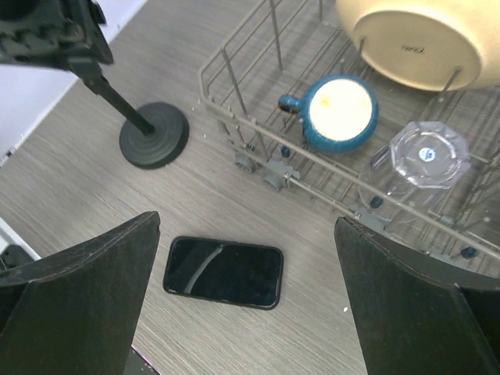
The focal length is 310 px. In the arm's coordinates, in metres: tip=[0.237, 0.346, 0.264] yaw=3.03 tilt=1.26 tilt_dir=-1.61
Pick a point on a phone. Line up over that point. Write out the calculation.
Phone: pixel (212, 269)
Going straight down, the gripper lands at: (290, 275)
Error right in the picture: about -0.095 m
Error up in the picture: about 0.007 m
Picture right, in the arm's axes = (cos(yaw), sin(yaw)) = (cos(3.03), sin(3.03)) = (-0.994, 0.111)
Picture up, in the arm's axes = (-sin(yaw), cos(yaw)) = (-0.111, -0.994)
Move = error right * picture right + error up * picture up = -0.095 * (-0.994, 0.111) + 0.007 * (-0.111, -0.994) = (0.094, -0.018) m
New position = tip + move = (0.237, 0.346) + (0.094, -0.018) = (0.331, 0.328) m
Length of the move = sqrt(0.094^2 + (-0.018)^2) = 0.096 m
Lined up to begin with (within 0.02 m)? 0.096 >= 0.02, so no
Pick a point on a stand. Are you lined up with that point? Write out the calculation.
Stand: pixel (155, 130)
Going straight down, the gripper lands at: (290, 275)
Error right in the picture: about -0.193 m
Error up in the picture: about 0.211 m
Picture right, in the arm's axes = (cos(yaw), sin(yaw)) = (cos(3.03), sin(3.03)) = (-0.994, 0.111)
Picture up, in the arm's axes = (-sin(yaw), cos(yaw)) = (-0.111, -0.994)
Move = error right * picture right + error up * picture up = -0.193 * (-0.994, 0.111) + 0.211 * (-0.111, -0.994) = (0.168, -0.231) m
New position = tip + move = (0.237, 0.346) + (0.168, -0.231) = (0.405, 0.115) m
Length of the move = sqrt(0.168^2 + (-0.231)^2) = 0.286 m
Lined up (within 0.02 m)? 0.286 >= 0.02, so no
